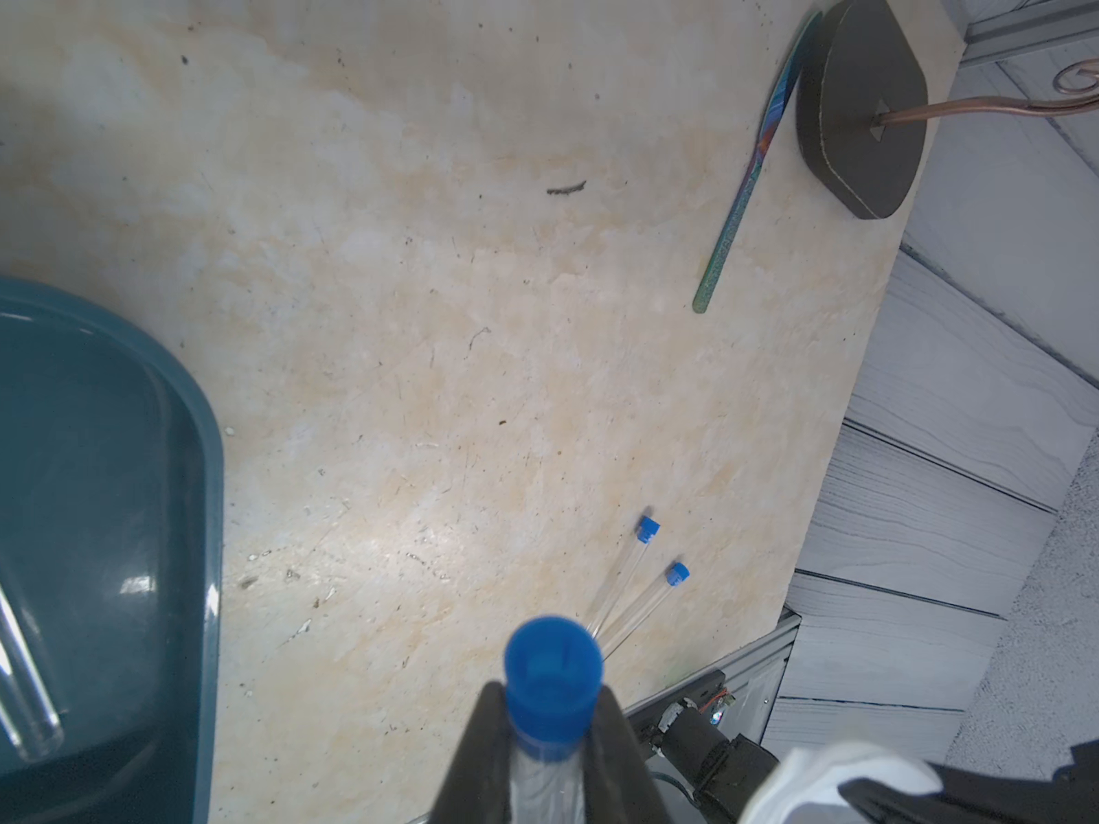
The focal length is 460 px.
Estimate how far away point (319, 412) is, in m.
0.233
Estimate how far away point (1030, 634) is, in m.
0.535
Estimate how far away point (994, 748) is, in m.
0.566
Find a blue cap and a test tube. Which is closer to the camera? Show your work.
Blue cap: pixel (551, 656), depth: about 7.4 cm
Test tube: pixel (638, 610), depth: about 45.7 cm
Comparison: 7.4 < 45.7
Closer to the camera: blue cap
